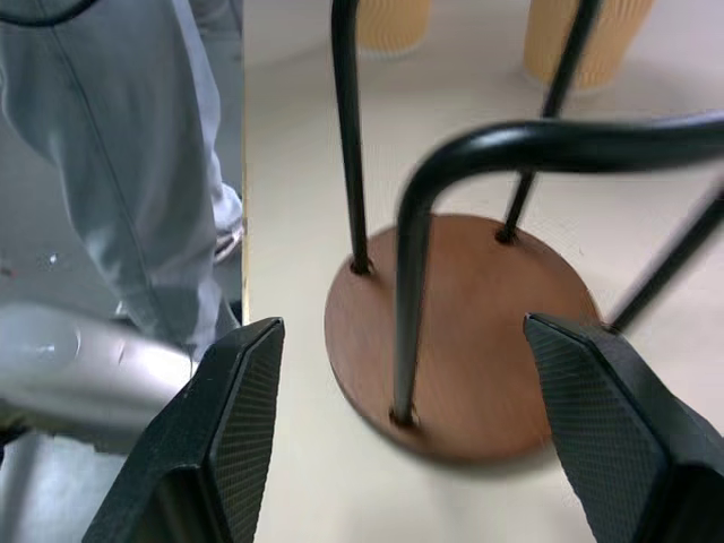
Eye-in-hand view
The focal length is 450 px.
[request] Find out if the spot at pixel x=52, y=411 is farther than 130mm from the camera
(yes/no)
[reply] Yes.
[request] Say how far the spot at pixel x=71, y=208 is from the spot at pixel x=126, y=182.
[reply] 9.2cm.
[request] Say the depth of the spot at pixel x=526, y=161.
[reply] 6.1cm.
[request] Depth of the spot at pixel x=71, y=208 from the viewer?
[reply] 56.2cm.
